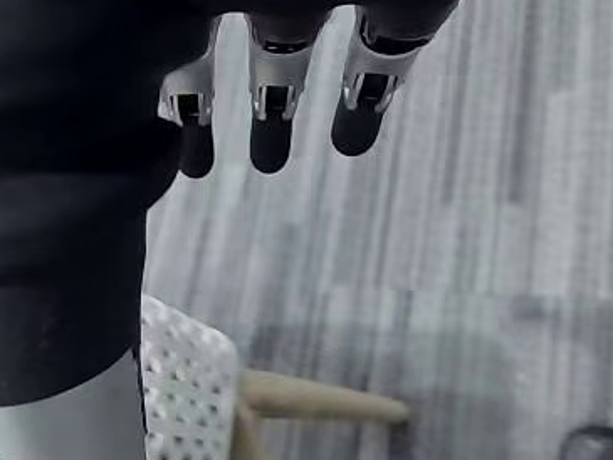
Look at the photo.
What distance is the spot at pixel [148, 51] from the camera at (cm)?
Close to 5.2 centimeters.
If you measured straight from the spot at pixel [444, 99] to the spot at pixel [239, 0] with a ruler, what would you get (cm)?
69.8 centimeters or so.
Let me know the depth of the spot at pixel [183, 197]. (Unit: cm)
80.0 centimeters or so.
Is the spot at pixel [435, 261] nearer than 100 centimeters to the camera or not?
yes
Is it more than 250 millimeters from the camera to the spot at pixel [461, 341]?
yes
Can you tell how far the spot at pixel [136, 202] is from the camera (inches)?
It's about 2.2 inches away.
